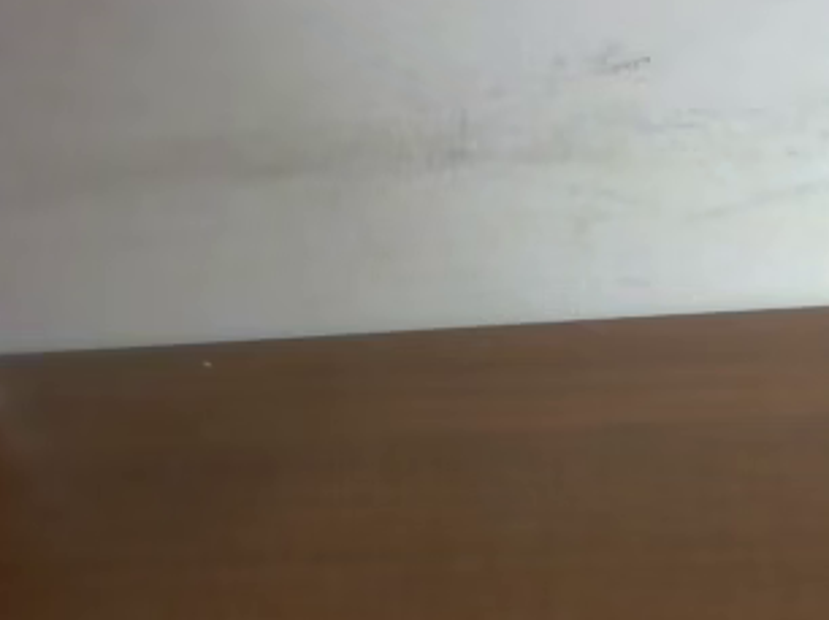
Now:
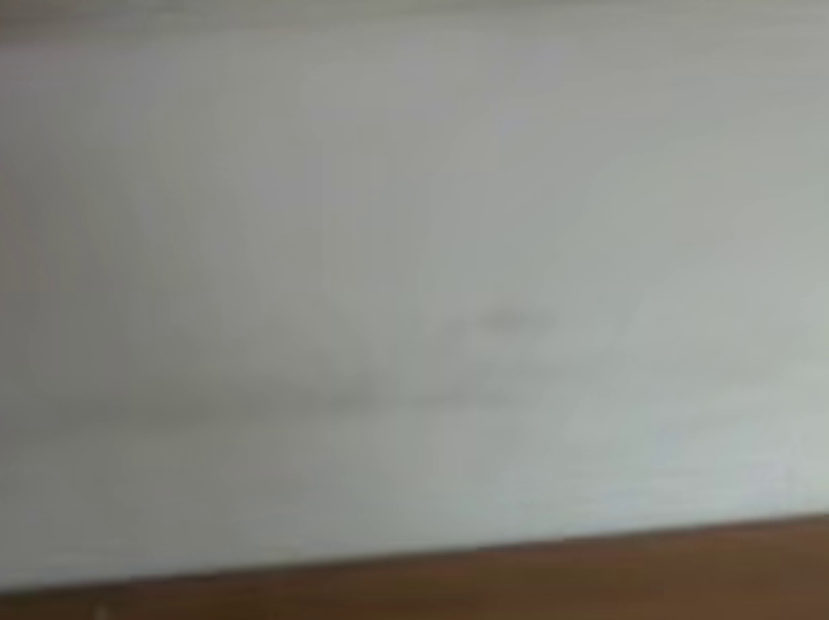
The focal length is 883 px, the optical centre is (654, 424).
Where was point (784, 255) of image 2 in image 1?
out of view
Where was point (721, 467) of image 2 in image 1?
[828, 243]
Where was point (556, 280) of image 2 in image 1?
[661, 16]
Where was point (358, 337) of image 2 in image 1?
[457, 79]
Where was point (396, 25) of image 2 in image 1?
out of view
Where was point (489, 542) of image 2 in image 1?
[582, 320]
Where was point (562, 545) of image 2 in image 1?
[657, 322]
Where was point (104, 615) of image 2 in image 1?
[207, 369]
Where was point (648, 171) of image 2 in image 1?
out of view
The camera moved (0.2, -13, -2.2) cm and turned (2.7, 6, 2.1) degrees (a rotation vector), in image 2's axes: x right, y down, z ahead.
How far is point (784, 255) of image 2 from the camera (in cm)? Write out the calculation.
In image 1: out of view, so can't triangulate
Depth ~ 57.0 cm
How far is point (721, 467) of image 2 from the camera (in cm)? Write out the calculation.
In image 1: (828, 243)
Lens distortion: small
Without the rotation = (828, 243) rotated by (-2.7, -6, -2.1) degrees = (727, 284)
Shift in y = 284 - 467 = -183 px
Pixels from centre = 284 - 424 = -140 px
Depth = (focal length * move down - pixels from centre * move ahead) / shift = (883 * (-13) - (-140) * (-2.2)) / (-183) = (-11479 - 308) / (-183) = -11787 / (-183) = 64.4 cm
